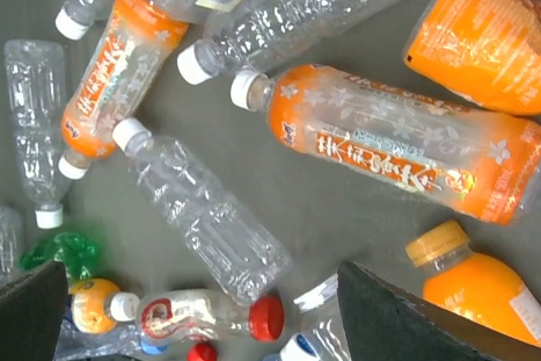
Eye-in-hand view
Query: If the orange bottle at 472,284 and the orange-labelled bottle at 139,38 were packed in a box in reverse order from how the photo shows them, which side would the orange bottle at 472,284 be on, right or left?
Result: Left
Query: Which is nearer to bumping into the bottom border of the picture: the orange bottle at 472,284 or the orange-labelled bottle at 139,38?
Result: The orange bottle
Query: For an arm entering from the left edge of the camera's view, which of the orange bottle at 472,284 or the orange-labelled bottle at 139,38 is first in line?
Result: The orange-labelled bottle
